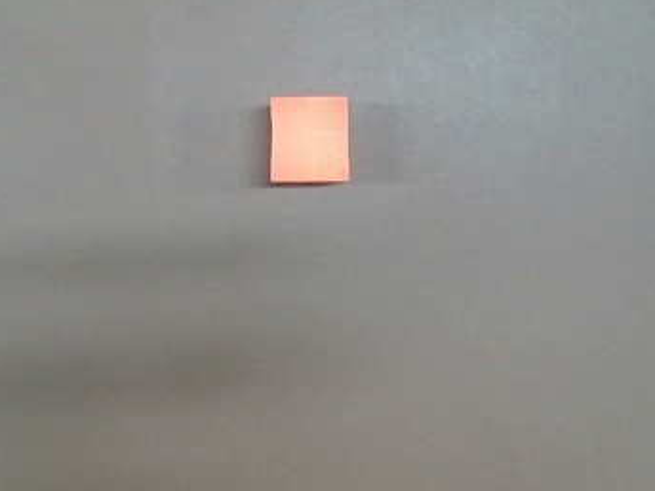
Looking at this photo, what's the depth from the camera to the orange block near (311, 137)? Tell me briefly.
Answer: Roughly 56.8 cm.
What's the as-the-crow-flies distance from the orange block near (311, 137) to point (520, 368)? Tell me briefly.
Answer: The distance is about 26.9 cm.
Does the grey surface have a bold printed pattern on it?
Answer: No, it looks plain, with only soft shadows and faint graininess.
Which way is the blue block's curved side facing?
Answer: There's no blue block in view; the only block you can see is orange.
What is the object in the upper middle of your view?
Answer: A small block with slightly curved-in sides
